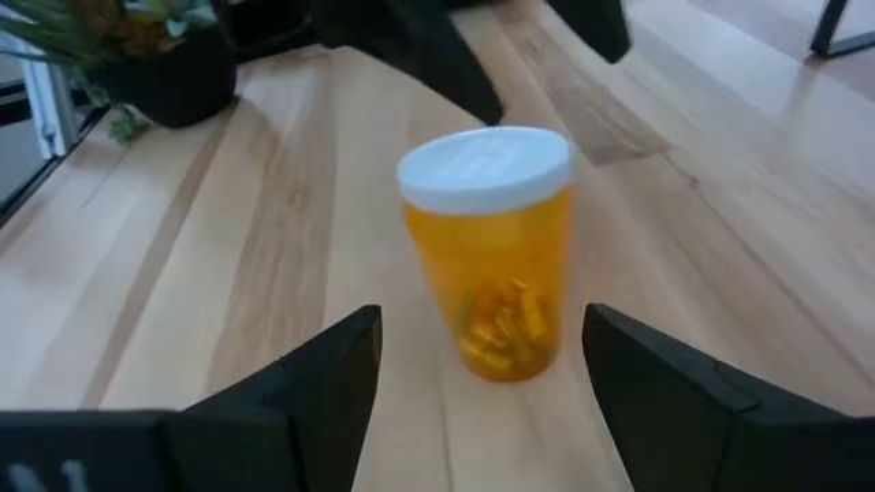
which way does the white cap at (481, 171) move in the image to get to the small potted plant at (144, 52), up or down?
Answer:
Up.
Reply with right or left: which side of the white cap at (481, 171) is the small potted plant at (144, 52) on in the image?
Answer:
Left.
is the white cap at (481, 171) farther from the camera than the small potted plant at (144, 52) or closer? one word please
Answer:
Closer.
